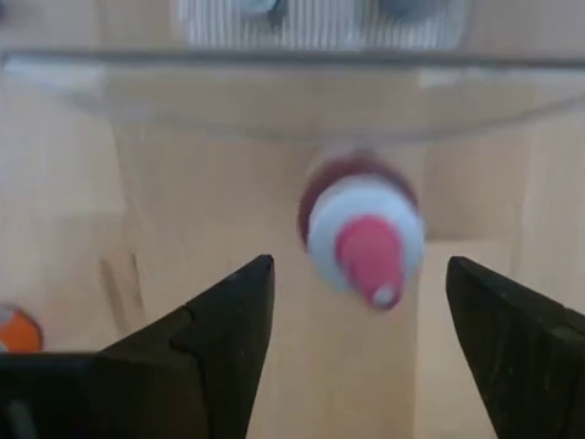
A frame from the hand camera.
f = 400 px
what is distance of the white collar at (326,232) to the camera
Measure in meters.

I'd estimate 0.091m.

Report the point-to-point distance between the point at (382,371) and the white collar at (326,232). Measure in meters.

roughly 0.147m

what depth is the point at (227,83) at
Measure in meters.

0.175m from the camera.

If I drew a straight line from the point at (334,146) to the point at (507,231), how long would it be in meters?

roughly 0.091m

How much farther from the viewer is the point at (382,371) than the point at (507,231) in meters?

Estimated 0.029m.

